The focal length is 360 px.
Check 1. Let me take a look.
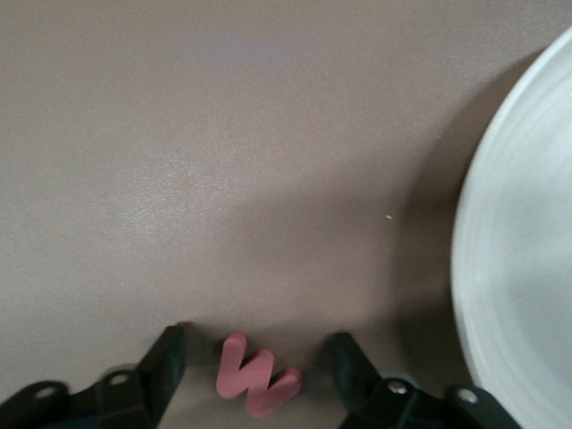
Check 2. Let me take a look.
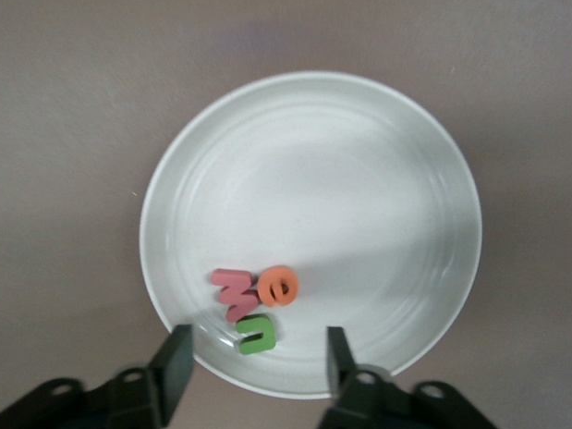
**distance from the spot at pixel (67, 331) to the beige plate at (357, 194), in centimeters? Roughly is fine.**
They're about 22 centimetres apart.

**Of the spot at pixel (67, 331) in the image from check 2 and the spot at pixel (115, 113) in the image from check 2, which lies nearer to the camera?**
That's the spot at pixel (115, 113) in the image from check 2.

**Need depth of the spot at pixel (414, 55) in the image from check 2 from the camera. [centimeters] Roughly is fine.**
Approximately 21 centimetres.

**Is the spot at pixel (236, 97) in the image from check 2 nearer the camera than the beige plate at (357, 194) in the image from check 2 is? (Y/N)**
Y

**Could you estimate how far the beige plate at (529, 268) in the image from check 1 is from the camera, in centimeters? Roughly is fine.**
It's about 13 centimetres away.

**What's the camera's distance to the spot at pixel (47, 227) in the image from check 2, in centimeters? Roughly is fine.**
Its depth is about 23 centimetres.

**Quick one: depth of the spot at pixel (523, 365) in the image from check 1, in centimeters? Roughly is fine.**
I'd say 13 centimetres.

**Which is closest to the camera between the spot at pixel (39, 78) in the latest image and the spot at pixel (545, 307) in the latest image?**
The spot at pixel (39, 78) in the latest image is nearer the lens.

